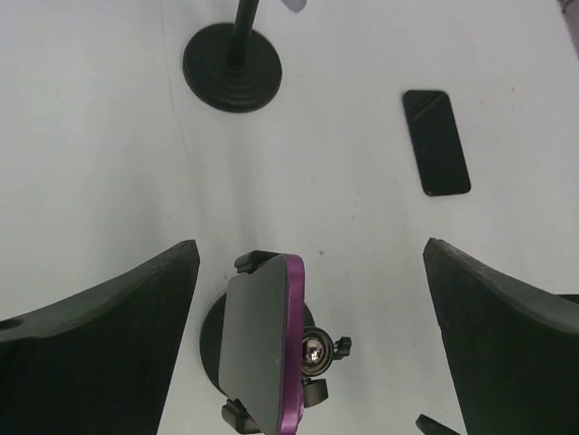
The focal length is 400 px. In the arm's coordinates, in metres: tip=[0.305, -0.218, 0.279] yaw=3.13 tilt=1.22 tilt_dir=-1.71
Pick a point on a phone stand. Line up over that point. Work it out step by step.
Phone stand: at (319, 351)
Spot straight below the gripper: (293, 252)
Gap right in the image ≈ 0.037 m
Gap up in the image ≈ -0.045 m
Image right, in the arm's axes = (cos(yaw), sin(yaw)) = (cos(3.13), sin(3.13)) = (-1.000, 0.012)
Image up, in the arm's axes = (-sin(yaw), cos(yaw)) = (-0.012, -1.000)
Move = gap right · image right + gap up · image up = 0.037 · (-1.000, 0.012) + (-0.045) · (-0.012, -1.000) = (-0.036, 0.045) m
Goal = tip + move = (0.305, -0.218) + (-0.036, 0.045) = (0.269, -0.173) m
Length of the move = √((-0.036)² + 0.045²) = 0.058 m
Lined up before moving (within 0.02 m)? 0.058 ≥ 0.02, so no
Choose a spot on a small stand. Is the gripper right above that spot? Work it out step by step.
Small stand: at (232, 64)
Spot straight below the gripper: (293, 252)
Gap right in the image ≈ -0.011 m
Gap up in the image ≈ 0.251 m
Image right, in the arm's axes = (cos(yaw), sin(yaw)) = (cos(3.13), sin(3.13)) = (-1.000, 0.012)
Image up, in the arm's axes = (-sin(yaw), cos(yaw)) = (-0.012, -1.000)
Move = gap right · image right + gap up · image up = -0.011 · (-1.000, 0.012) + 0.251 · (-0.012, -1.000) = (0.008, -0.251) m
Goal = tip + move = (0.305, -0.218) + (0.008, -0.251) = (0.313, -0.469) m
Length of the move = √(0.008² + (-0.251)²) = 0.251 m
Lined up (within 0.02 m)? 0.251 ≥ 0.02, so no
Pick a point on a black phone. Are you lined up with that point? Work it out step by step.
Black phone: at (428, 109)
Spot straight below the gripper: (293, 252)
Gap right in the image ≈ 0.252 m
Gap up in the image ≈ 0.246 m
Image right, in the arm's axes = (cos(yaw), sin(yaw)) = (cos(3.13), sin(3.13)) = (-1.000, 0.012)
Image up, in the arm's axes = (-sin(yaw), cos(yaw)) = (-0.012, -1.000)
Move = gap right · image right + gap up · image up = 0.252 · (-1.000, 0.012) + 0.246 · (-0.012, -1.000) = (-0.255, -0.243) m
Goal = tip + move = (0.305, -0.218) + (-0.255, -0.243) = (0.050, -0.461) m
Length of the move = √((-0.255)² + (-0.243)²) = 0.352 m
Lined up (within 0.02 m)? 0.352 ≥ 0.02, so no
